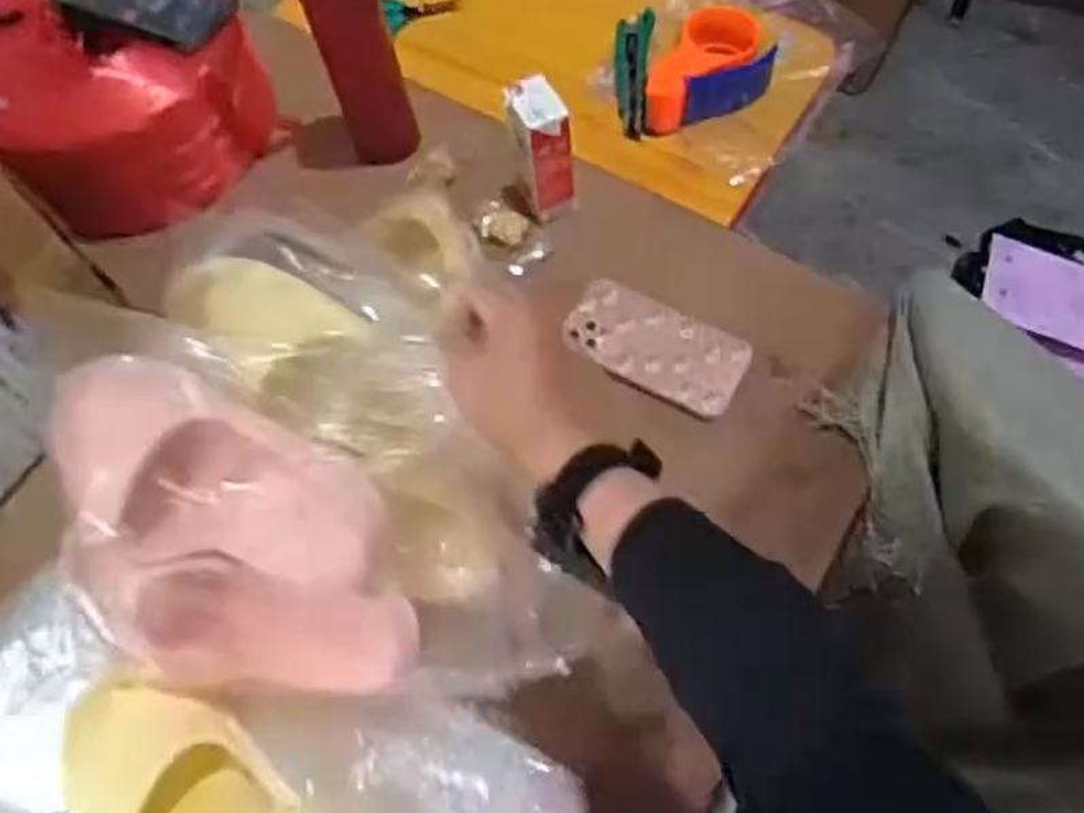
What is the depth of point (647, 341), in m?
0.836
